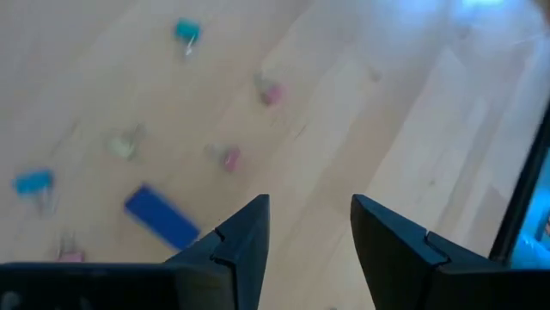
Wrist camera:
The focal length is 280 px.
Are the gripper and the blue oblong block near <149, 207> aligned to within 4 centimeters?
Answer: No.
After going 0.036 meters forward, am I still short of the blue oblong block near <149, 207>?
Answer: Yes.
